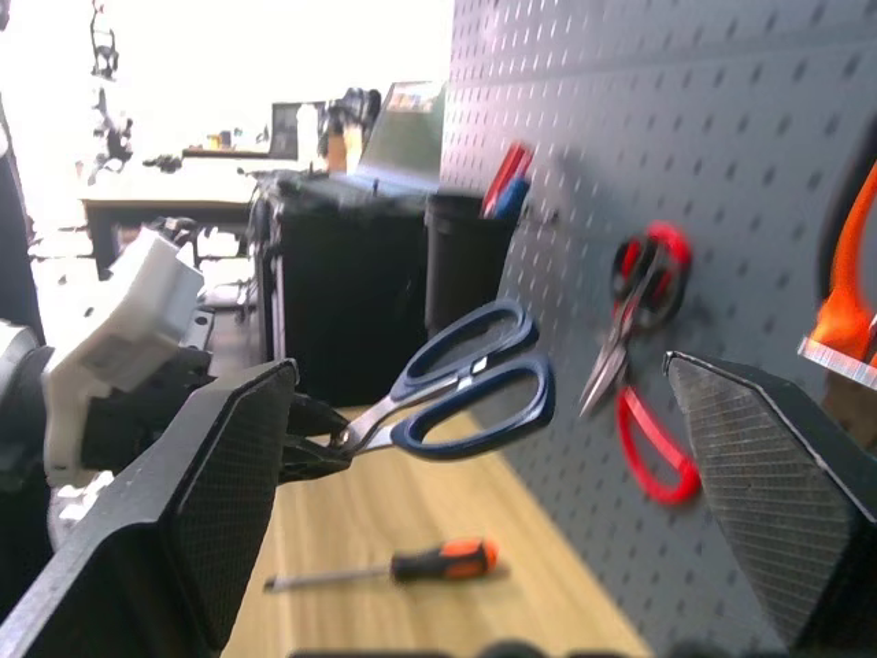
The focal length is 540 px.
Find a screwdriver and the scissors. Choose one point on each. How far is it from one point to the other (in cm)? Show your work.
Screwdriver: pixel (461, 558), depth ≈ 41.8 cm
Scissors: pixel (652, 261), depth ≈ 32.6 cm
Gap across the image ≈ 24.6 cm
Depth gap = 41.8 - 32.6 = 9.2 cm
Distance = √(gap across the image² + depth gap²) = √(24.6² + 9.2²) = 26.3 cm
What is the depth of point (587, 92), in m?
0.404
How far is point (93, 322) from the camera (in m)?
0.171
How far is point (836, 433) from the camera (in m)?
0.070
